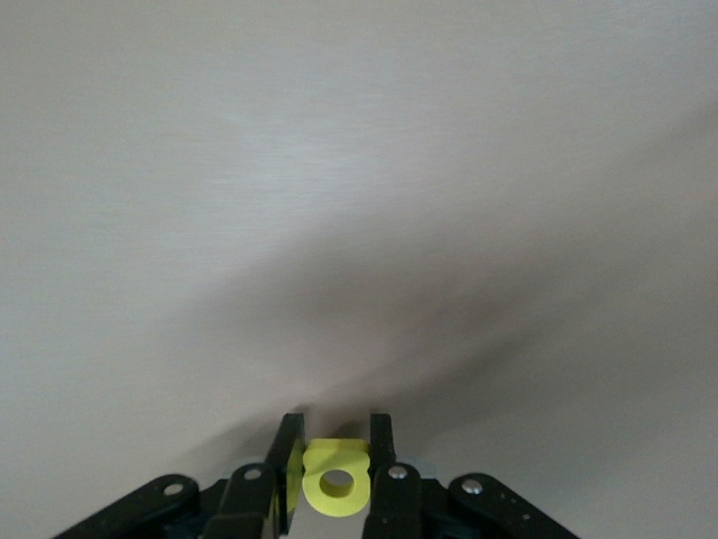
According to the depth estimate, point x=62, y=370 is 16.3cm from the camera.
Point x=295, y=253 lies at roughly 16.1cm from the camera.
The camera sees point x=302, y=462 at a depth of 14.9cm.
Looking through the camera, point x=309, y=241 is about 16.0cm away.
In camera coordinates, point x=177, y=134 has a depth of 15.6cm.
